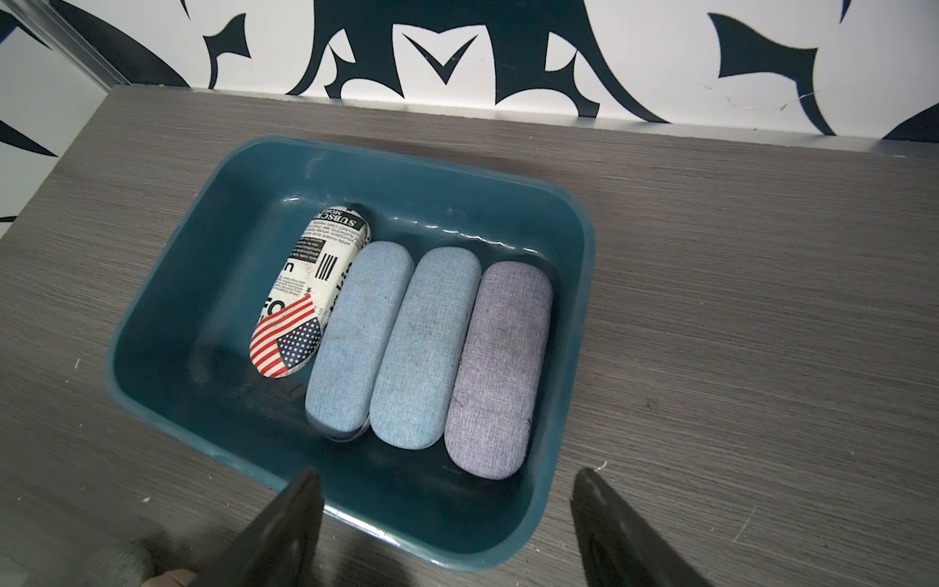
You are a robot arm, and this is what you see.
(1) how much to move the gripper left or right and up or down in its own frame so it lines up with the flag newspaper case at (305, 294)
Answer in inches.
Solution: left 5.1; down 1.6
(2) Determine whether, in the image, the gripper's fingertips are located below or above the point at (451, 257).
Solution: below
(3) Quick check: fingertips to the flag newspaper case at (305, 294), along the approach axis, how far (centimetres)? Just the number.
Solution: 19.5
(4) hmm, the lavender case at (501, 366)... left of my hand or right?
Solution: right
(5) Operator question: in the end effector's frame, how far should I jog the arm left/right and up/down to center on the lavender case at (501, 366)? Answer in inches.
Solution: right 1.3; down 2.4
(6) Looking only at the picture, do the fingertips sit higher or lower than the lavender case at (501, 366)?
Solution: lower
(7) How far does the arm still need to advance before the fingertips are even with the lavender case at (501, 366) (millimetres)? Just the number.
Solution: 129
